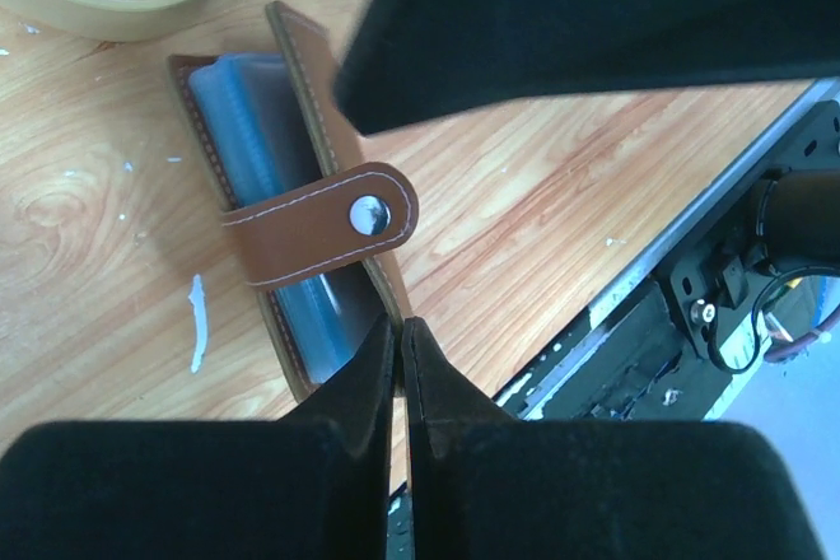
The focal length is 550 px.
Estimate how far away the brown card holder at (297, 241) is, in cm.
12.9
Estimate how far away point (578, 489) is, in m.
0.03
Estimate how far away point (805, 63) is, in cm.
6.8
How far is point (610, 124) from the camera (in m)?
0.28
